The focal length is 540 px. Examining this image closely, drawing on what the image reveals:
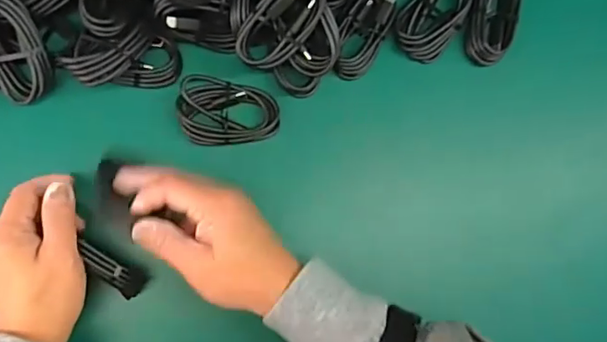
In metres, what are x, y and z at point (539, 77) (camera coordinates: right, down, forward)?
(0.322, -0.128, 0.769)

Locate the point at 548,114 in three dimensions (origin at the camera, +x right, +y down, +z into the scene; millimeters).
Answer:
(329, -76, 755)

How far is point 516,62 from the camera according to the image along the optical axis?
0.797 m

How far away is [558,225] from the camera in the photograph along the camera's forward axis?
2.386 ft

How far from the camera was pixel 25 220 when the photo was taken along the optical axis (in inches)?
13.14

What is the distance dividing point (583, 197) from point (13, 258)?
651mm

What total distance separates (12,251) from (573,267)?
65.3 cm

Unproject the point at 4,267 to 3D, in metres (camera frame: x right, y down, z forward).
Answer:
(-0.187, 0.060, 0.319)

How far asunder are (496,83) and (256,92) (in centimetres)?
52.6

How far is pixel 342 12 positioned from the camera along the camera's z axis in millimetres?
437

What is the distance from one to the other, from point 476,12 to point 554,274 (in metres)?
0.423

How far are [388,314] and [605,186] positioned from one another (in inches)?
17.64

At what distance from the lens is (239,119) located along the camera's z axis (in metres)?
0.421

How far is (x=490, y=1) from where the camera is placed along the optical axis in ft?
1.528

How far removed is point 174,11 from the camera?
1.286 feet

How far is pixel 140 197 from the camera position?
0.347 metres

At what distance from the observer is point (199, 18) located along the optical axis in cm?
40.8
